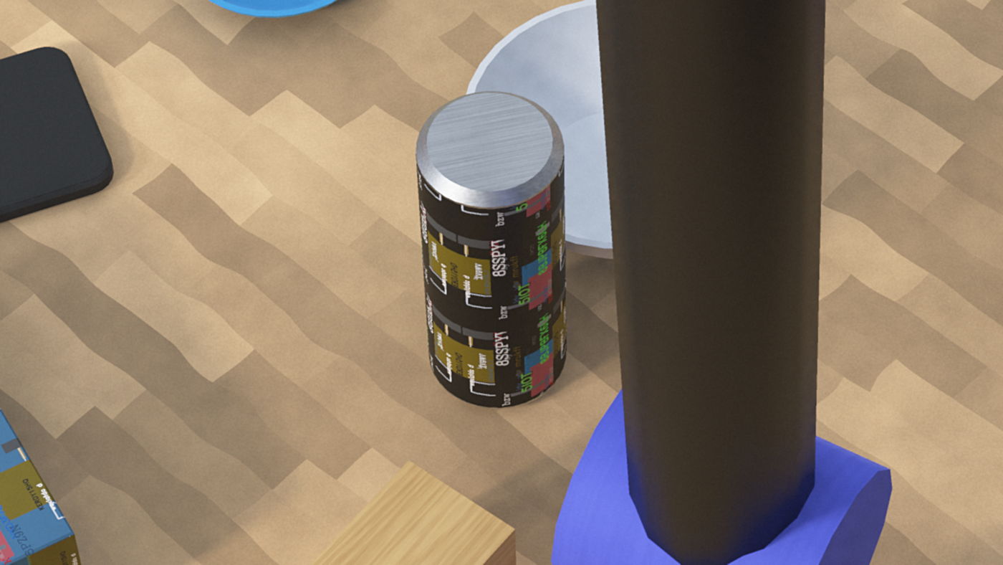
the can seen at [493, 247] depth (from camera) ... 1.28 m
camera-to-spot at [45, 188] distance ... 1.43 m
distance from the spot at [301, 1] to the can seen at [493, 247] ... 0.24 m
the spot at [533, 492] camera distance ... 1.35 m
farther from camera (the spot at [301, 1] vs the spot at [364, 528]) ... the spot at [301, 1]
